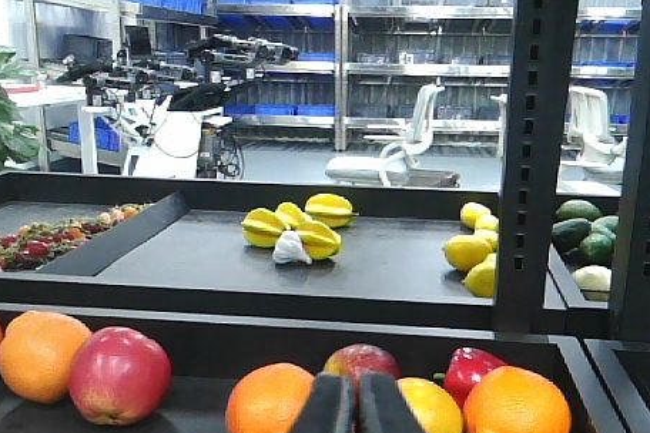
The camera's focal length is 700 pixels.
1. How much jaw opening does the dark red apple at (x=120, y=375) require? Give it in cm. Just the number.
9.2
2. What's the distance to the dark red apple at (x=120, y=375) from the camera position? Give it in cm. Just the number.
66.9
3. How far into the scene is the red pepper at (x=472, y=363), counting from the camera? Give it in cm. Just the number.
70.3
